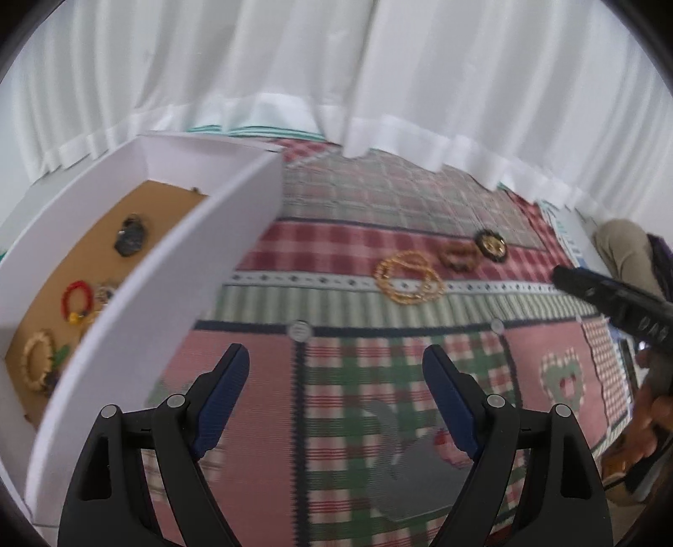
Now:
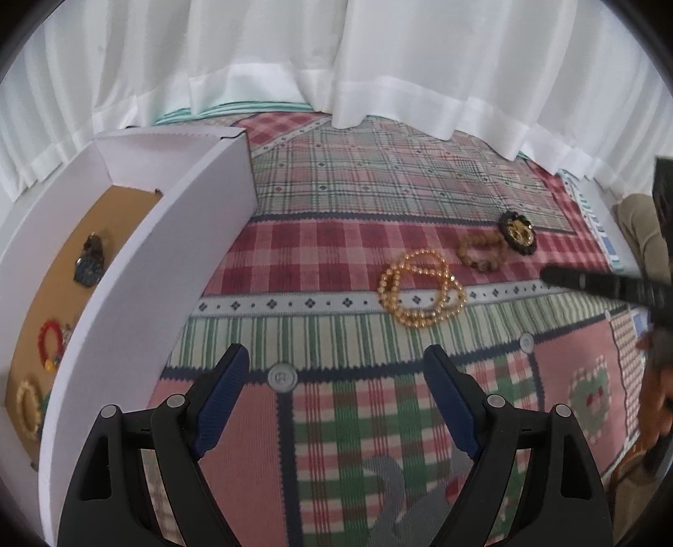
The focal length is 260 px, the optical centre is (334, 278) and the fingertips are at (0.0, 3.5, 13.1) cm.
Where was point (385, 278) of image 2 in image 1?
[380, 268]
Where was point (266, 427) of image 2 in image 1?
[283, 369]
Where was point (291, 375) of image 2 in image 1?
[306, 330]
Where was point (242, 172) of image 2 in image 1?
[277, 181]
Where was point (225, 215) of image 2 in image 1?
[262, 210]
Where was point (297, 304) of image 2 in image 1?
[313, 280]
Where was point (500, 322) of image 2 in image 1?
[473, 308]
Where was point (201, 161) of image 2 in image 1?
[247, 167]
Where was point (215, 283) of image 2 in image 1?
[247, 261]
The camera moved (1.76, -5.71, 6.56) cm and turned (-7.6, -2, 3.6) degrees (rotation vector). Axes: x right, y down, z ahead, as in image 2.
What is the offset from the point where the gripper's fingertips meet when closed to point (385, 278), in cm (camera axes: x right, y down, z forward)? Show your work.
Match in image 1: (380, 268)
Lens distortion: small
Corrected for the turn = (380, 268) rotated by (7.6, 2, -3.6) degrees = (388, 230)
Parallax in y = 230 - 278 = -48 px
Pixels from centre = 230 - 278 = -48 px
Depth = (focal length · move down - pixels from centre · move ahead) / parallax = (260 · (-5.71) - (-48) · 6.56) / (-48) = (-1484.6 - (-314.88)) / (-48) = -1169.72 / (-48) = 24.4 cm
Right of the camera = (x - centre x) · depth / focal length = (385 - 334) · 24.4 / 260 = 4.8 cm
Down from the camera = (y - centre y) · depth / focal length = (278 - 278) · 24.4 / 260 = 0.0 cm
From the fingertips = (right, down, depth) - fingertips = (4.8, 0.0, 24.4) - (0.0, 3.5, 13.1) = (4.8, -3.5, 11.3) cm
Would closing now pinch that exact spot? no
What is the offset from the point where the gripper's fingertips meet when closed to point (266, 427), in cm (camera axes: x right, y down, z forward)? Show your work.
Match in image 1: (283, 369)
Lens distortion: too large to triangulate
Estimated depth ≈ 16.9 cm
Right of the camera ≈ -5.1 cm
Down from the camera ≈ 11.3 cm
From the fingertips = (right, down, depth) - fingertips = (-5.1, 11.3, 16.9) - (0.0, 3.5, 13.1) = (-5.1, 7.8, 3.8) cm
Would closing now pinch that exact spot? no
